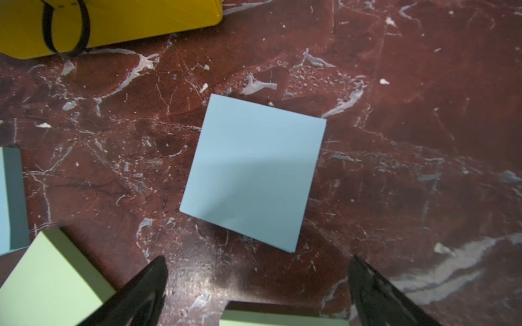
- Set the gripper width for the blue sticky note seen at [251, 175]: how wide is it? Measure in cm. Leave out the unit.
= 7.7
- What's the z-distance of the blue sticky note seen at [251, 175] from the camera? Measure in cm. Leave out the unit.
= 11.7
